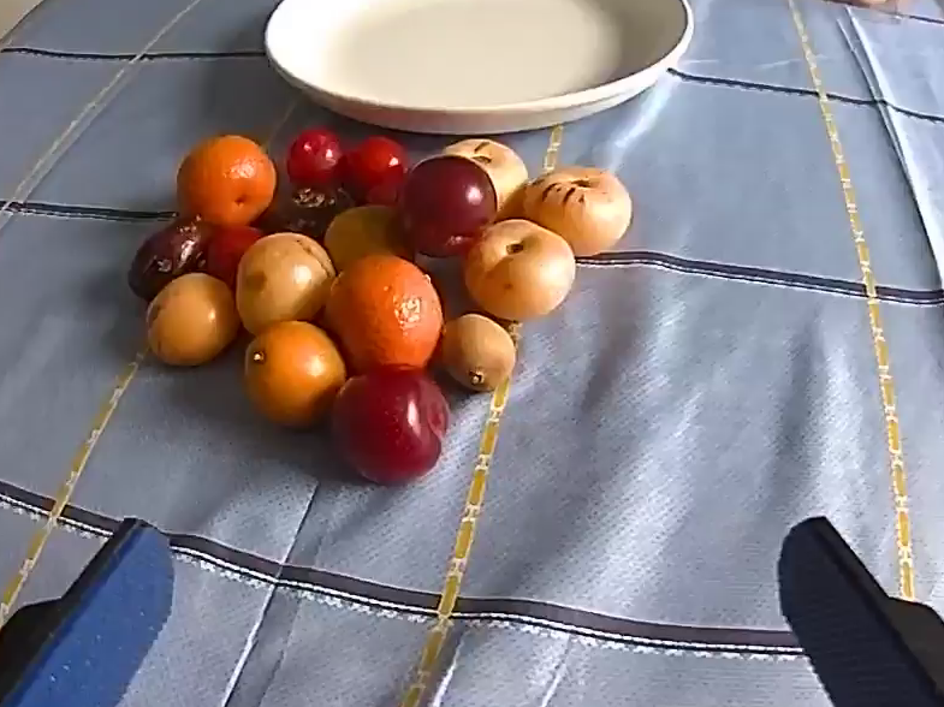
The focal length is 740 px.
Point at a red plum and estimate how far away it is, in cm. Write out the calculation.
Position in the image: (392, 426)
Endpoints: (330, 421), (447, 432)
Size in pixels = sqrt((447 - 330)^2 + (432 - 421)^2) = 118 px
Physical size ≈ 3.9 cm
Distance = focal length * physical size / size in pixels = 740 * 3.9 / 118 = 24.5 cm
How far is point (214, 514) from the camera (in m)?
0.248
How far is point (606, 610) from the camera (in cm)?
22.0
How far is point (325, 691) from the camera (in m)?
0.204
